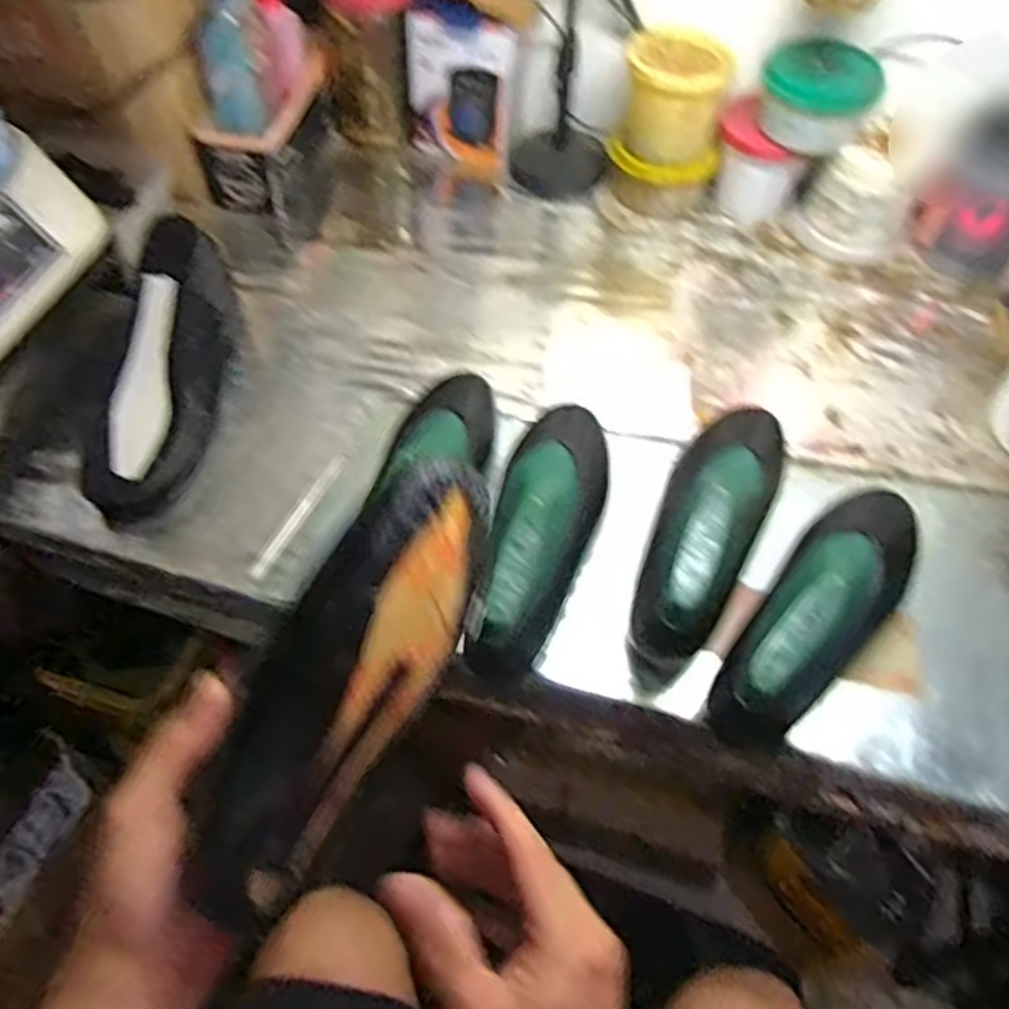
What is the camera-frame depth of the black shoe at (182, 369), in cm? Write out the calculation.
Opposite edges: (206, 232), (115, 525)
Physical size parallel to the image plane ≈ 25.4 cm
Size in the image = √((206 - 115)² + (525 - 232)²) = 307 px
Focal length ≈ 810 px
Distance = focal length × physical size / size in the image = 810 × 25.4 / 307 = 67.0 cm
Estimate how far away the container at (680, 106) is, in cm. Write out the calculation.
Opposite edges: (687, 27), (658, 185)
Physical size parallel to the image plane ≈ 16.3 cm
Size in the image = √((687 - 658)² + (185 - 27)²) = 161 px
Distance = focal length × physical size / size in the image = 810 × 16.3 / 161 = 82.0 cm
